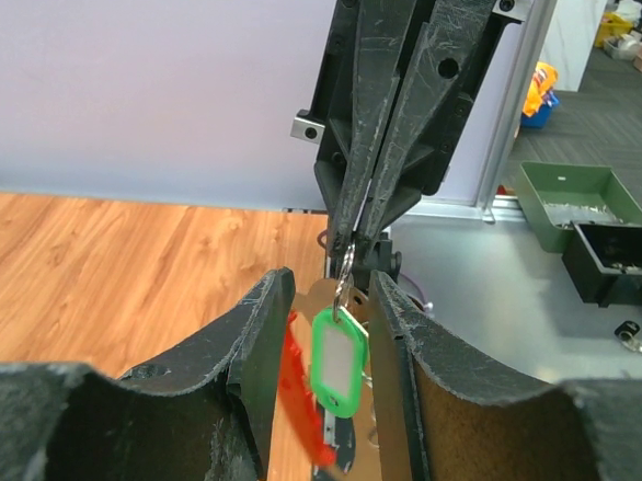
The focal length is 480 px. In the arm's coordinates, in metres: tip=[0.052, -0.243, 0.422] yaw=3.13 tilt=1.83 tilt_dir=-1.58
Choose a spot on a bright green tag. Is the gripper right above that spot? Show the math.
Bright green tag: at (339, 338)
Going straight down, the gripper lands at: (324, 304)
Error right in the picture ≈ 0.005 m
Error up in the picture ≈ -0.007 m
Picture right, in the arm's axes = (cos(yaw), sin(yaw)) = (cos(3.13), sin(3.13)) = (-1.000, 0.012)
Picture up, in the arm's axes = (-sin(yaw), cos(yaw)) = (-0.012, -1.000)
Move = error right · picture right + error up · picture up = 0.005 · (-1.000, 0.012) + (-0.007) · (-0.012, -1.000) = (-0.005, 0.007) m
New position = tip + move = (0.052, -0.243) + (-0.005, 0.007) = (0.047, -0.236) m
Length of the move = √((-0.005)² + 0.007²) = 0.009 m
Lined up (within 0.02 m)? 0.009 < 0.02, so yes
